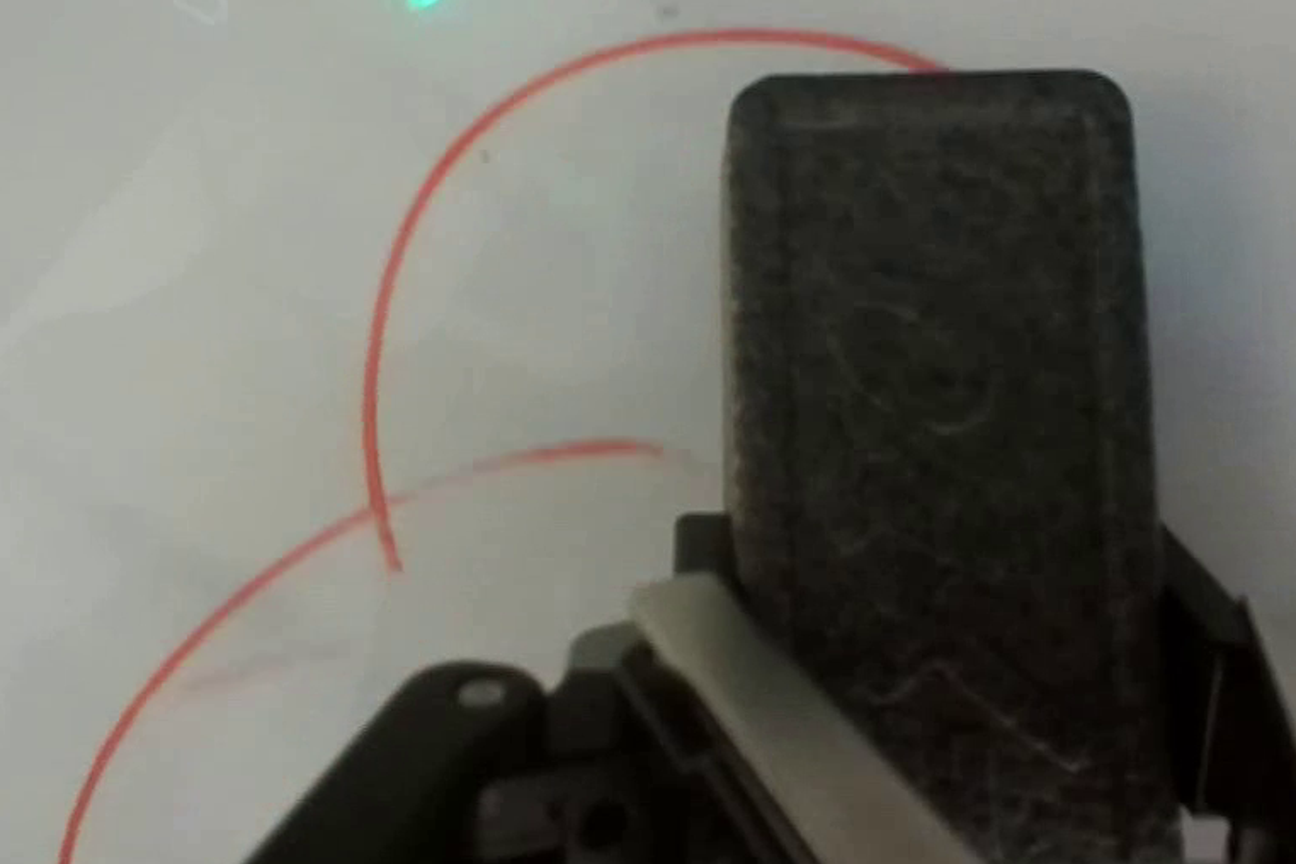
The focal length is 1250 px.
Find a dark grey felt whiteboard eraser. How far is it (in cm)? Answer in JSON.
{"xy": [943, 516], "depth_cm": 14.0}
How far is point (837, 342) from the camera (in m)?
0.14
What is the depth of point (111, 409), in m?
0.22
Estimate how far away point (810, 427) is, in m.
0.14
